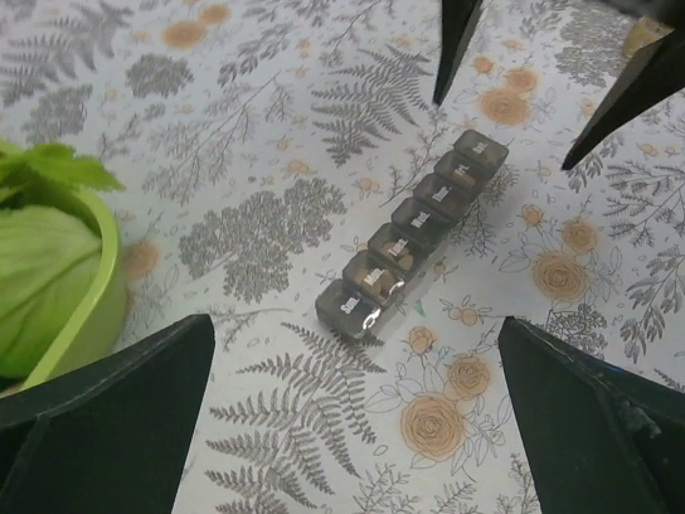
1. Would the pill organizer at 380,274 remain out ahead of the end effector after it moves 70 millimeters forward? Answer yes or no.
Yes.
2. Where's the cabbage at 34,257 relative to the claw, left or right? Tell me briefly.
Left.
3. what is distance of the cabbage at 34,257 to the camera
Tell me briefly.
I'd say 258 millimeters.
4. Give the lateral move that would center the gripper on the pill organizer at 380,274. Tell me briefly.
14 millimeters right, more or less.
